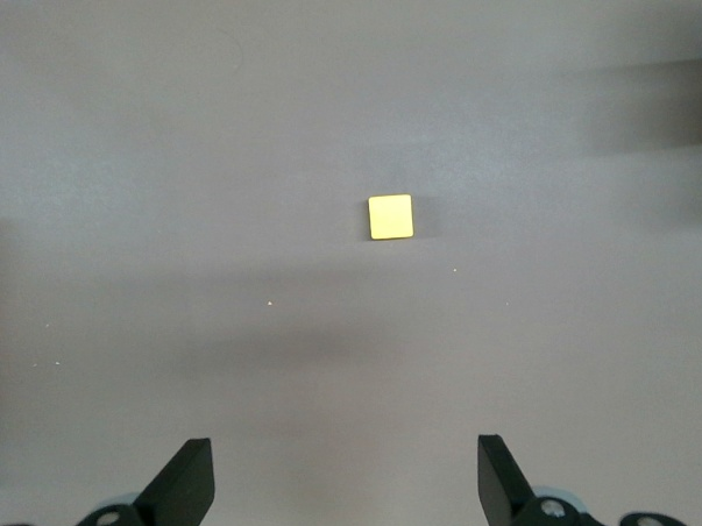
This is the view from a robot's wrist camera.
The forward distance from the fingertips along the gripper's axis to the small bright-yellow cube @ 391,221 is 38.1 cm.
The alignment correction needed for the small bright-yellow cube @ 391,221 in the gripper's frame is 3.4 cm to the right and 8.6 cm up.
